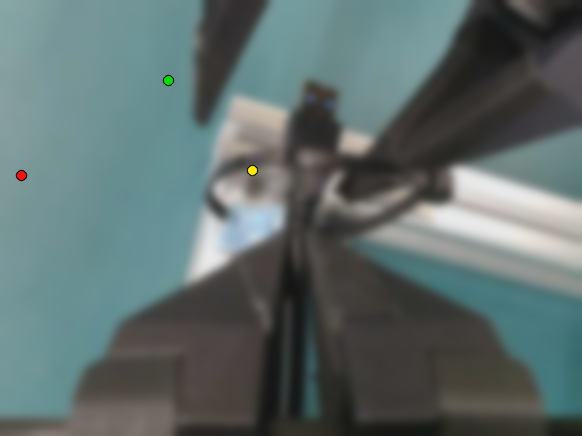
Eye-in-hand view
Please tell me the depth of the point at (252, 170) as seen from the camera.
~19.0 cm

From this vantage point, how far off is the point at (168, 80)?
~22.8 cm

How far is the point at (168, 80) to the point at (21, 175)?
~6.6 cm

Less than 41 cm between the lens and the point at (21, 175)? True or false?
True

